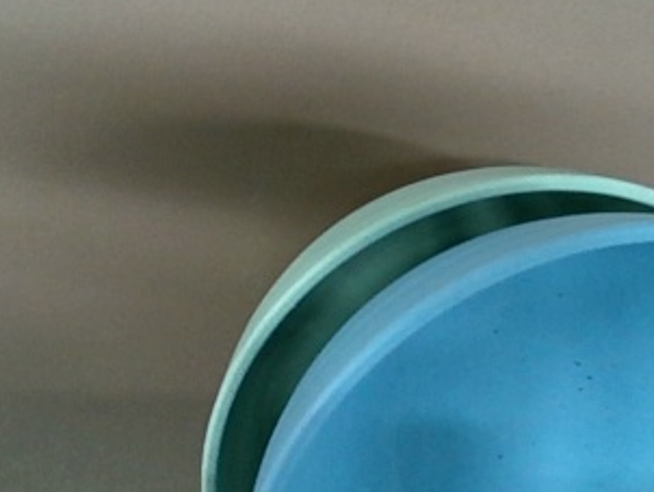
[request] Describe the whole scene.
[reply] A blue bowl sits inside a pale green one, and both are cut off by the right and bottom edges of the photo. They rest against a plain brownish-grey background with soft, dark shadows. A few small dark specks show on the inside of the blue bowl.
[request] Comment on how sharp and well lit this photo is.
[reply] The photo is dim and slightly soft, with fine grain and blurry shadows on the surface.
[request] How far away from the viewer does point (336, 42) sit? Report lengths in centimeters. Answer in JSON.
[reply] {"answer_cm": 19.4}
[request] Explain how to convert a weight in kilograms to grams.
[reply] Multiply the number of kilograms by 1,000 to get grams.
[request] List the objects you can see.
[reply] Blue bowl, pale green bowl
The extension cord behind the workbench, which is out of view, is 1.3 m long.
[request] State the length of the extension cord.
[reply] 1.3 m
